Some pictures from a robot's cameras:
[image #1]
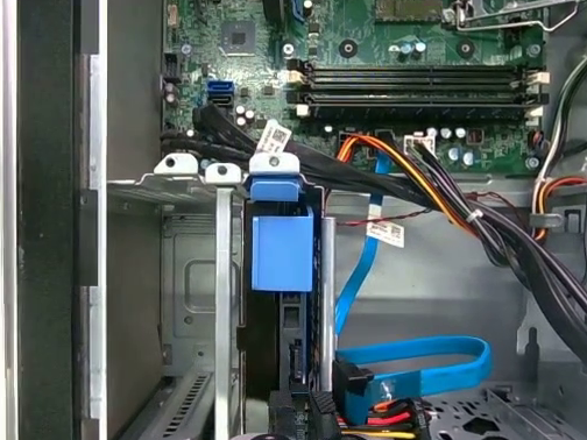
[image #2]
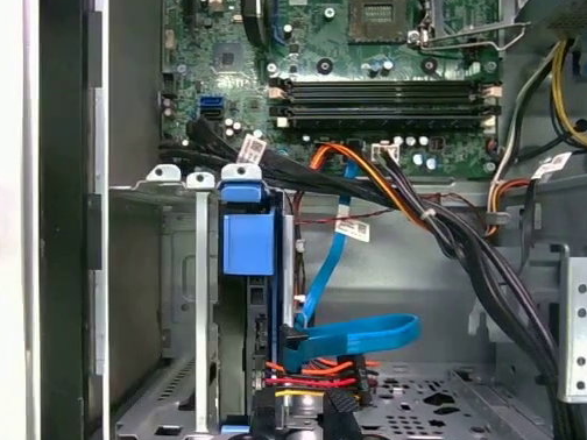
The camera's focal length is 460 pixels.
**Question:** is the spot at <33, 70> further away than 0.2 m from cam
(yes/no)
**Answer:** Yes.

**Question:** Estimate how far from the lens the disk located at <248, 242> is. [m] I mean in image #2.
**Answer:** Roughly 0.200 m.

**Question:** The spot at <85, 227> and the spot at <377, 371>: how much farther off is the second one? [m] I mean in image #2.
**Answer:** Roughly 0.165 m.

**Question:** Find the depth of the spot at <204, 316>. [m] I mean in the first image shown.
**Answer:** Roughly 0.313 m.

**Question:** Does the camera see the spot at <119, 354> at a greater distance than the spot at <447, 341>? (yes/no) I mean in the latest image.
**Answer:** No.

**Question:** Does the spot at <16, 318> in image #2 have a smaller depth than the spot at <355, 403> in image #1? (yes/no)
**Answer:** No.

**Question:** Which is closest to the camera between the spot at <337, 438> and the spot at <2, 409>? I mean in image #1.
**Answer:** The spot at <337, 438>.

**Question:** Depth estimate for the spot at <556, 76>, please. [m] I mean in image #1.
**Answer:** Roughly 0.315 m.

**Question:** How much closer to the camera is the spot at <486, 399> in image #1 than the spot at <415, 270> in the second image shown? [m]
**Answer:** 0.049 m.

